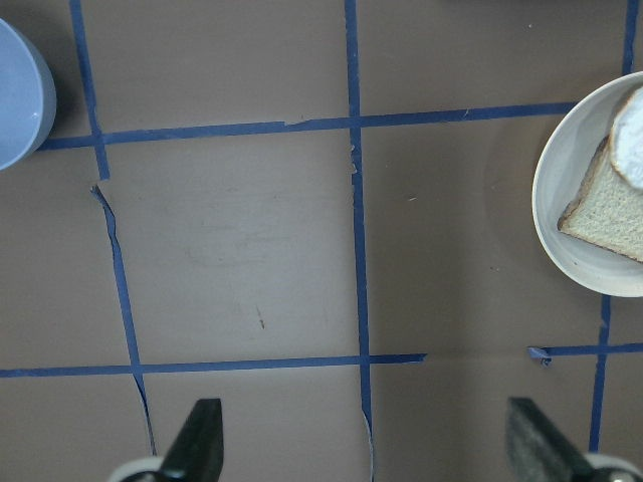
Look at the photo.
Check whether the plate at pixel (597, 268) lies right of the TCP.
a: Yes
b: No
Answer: a
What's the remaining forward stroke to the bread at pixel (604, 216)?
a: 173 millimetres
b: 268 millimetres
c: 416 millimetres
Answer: b
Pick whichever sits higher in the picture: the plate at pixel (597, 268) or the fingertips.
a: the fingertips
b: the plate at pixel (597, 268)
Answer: b
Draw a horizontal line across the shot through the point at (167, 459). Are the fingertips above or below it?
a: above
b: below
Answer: a
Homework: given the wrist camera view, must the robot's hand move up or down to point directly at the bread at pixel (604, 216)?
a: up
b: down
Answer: a
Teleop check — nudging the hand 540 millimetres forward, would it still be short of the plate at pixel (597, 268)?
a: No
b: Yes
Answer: a
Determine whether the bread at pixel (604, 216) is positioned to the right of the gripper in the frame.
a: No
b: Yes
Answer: b
